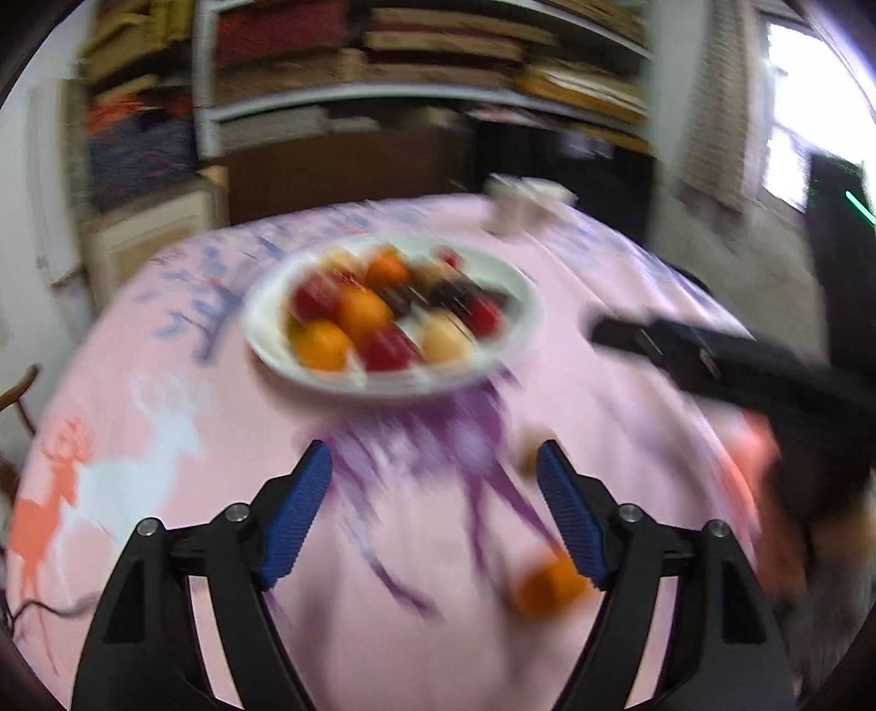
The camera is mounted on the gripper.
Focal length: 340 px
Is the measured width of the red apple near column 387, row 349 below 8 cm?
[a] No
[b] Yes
[b]

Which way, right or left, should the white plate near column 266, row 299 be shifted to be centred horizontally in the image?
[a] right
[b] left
[a]

